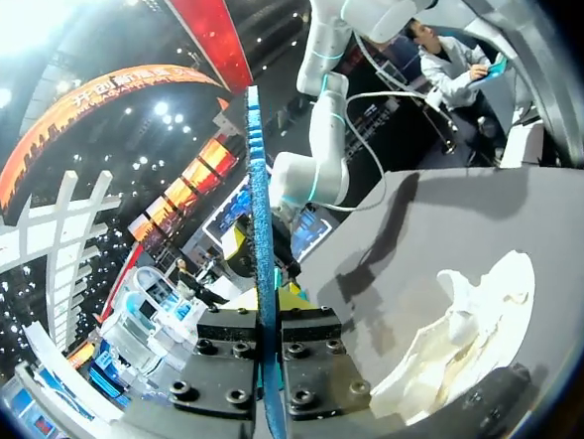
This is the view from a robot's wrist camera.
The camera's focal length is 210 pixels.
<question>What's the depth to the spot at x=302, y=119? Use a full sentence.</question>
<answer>The spot at x=302, y=119 sits 8.4ft from the camera.</answer>
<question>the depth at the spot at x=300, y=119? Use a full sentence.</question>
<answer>Looking through the camera, the spot at x=300, y=119 is about 8.4ft away.</answer>
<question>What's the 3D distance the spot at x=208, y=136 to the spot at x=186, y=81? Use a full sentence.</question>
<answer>Between the spot at x=208, y=136 and the spot at x=186, y=81, the distance is 6.1ft.</answer>
